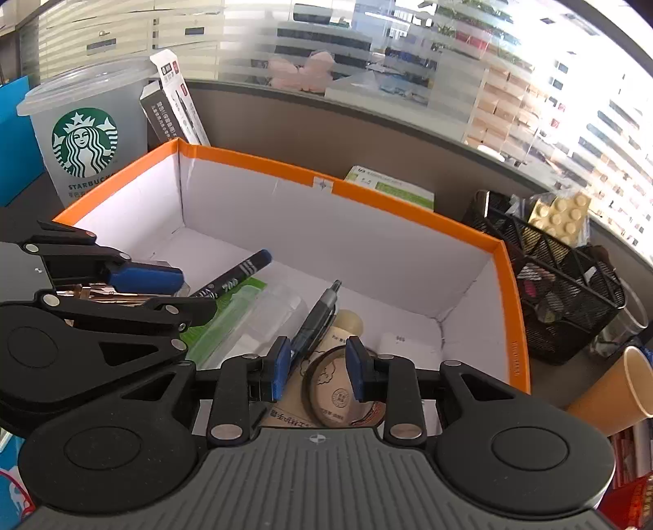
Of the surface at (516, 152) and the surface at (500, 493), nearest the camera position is the surface at (500, 493).
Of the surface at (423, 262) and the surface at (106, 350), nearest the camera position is the surface at (106, 350).
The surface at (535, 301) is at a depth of 22.6 centimeters.
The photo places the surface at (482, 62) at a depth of 20.4 centimeters.
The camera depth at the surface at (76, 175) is 21.7 centimeters.
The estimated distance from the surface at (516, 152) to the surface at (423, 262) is 16.8 centimeters.
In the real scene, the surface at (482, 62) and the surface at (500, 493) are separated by 31.5 centimeters, point to point.
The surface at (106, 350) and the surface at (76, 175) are 23.9 centimeters apart.
